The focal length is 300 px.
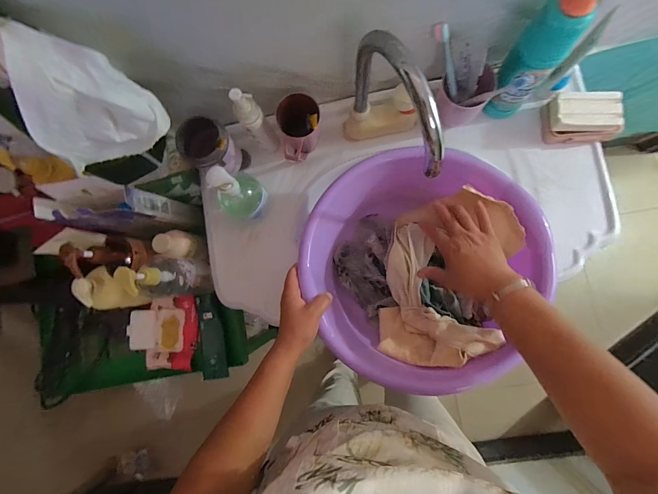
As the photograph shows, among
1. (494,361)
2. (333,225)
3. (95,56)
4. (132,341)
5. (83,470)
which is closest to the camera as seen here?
(95,56)

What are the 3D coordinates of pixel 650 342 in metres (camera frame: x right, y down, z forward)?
(1.078, 0.320, 1.014)

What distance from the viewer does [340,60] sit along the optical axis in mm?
478

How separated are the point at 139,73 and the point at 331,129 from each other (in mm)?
324

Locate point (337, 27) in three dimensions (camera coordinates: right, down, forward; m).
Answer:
(0.013, -0.314, 0.433)

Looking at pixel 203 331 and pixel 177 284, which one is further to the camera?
pixel 203 331

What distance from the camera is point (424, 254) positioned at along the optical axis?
19.86 inches

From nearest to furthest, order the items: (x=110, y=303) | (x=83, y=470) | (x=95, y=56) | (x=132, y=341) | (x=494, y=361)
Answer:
(x=95, y=56)
(x=494, y=361)
(x=110, y=303)
(x=132, y=341)
(x=83, y=470)

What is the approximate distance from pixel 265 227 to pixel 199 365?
34.6 centimetres

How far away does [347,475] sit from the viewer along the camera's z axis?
230 mm

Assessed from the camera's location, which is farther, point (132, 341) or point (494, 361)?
point (132, 341)

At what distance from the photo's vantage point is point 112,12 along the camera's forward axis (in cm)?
37.2

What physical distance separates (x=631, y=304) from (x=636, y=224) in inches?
13.33

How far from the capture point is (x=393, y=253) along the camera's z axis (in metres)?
0.53

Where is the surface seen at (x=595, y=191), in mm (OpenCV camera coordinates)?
(484, -101, 550)

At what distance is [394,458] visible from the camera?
1.027ft

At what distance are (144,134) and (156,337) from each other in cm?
50.2

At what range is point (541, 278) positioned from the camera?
1.416 ft

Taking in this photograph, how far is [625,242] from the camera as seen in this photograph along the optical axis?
4.230ft

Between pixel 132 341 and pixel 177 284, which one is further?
pixel 132 341

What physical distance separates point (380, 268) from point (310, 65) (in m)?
0.36

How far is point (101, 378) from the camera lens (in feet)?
2.41

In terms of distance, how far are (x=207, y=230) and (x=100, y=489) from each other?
4.278ft
